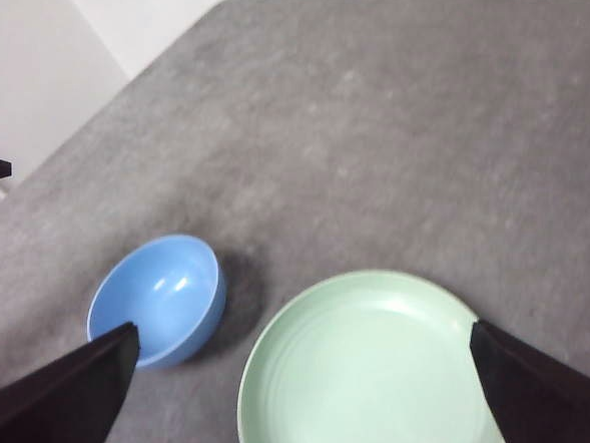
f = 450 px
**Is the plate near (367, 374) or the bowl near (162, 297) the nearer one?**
plate

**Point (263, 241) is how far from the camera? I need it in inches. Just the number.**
19.1

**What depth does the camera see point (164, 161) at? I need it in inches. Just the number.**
25.2

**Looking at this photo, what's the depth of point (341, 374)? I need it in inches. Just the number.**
14.2

